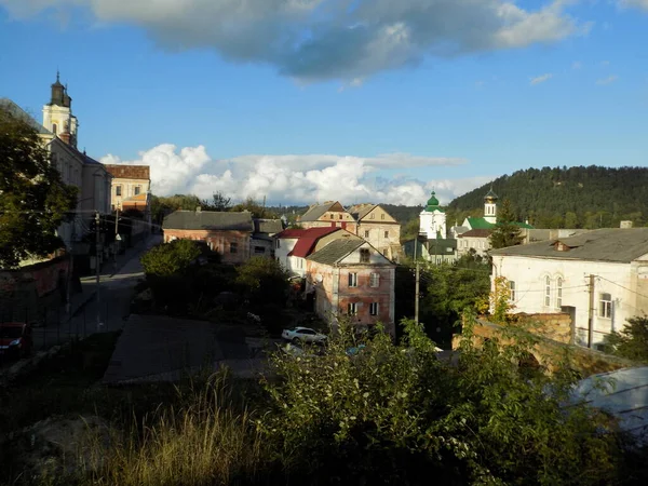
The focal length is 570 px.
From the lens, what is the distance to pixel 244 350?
845 inches

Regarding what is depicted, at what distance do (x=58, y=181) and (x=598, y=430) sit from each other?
80.5 feet

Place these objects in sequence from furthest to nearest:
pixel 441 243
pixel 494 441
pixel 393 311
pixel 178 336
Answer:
pixel 441 243, pixel 393 311, pixel 178 336, pixel 494 441

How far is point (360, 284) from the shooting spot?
109ft

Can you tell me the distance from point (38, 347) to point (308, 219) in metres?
56.8

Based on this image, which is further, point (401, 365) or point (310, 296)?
point (310, 296)

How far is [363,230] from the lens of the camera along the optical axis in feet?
239

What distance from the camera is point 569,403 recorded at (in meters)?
5.41

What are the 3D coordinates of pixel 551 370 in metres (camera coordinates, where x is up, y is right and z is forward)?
(-1.60, 2.85, 7.11)

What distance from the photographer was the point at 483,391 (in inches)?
206

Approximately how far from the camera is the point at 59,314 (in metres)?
28.3

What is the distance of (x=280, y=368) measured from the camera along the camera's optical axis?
18.8ft

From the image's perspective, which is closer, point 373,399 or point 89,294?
point 373,399

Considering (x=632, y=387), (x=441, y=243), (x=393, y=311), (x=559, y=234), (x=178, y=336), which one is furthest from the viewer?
(x=441, y=243)

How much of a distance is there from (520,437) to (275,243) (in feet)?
156

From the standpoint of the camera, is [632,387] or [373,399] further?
[632,387]

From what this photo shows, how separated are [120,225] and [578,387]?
57.7 metres

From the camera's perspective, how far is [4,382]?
13.8 m

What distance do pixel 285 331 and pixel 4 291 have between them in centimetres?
1273

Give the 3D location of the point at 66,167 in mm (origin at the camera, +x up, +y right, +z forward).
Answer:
(6252, -21453, 47281)

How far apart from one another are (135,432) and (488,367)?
12.0ft

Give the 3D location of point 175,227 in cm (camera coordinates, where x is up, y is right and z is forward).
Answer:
(152, -1440, 5503)

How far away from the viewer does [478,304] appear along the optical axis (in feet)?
72.1
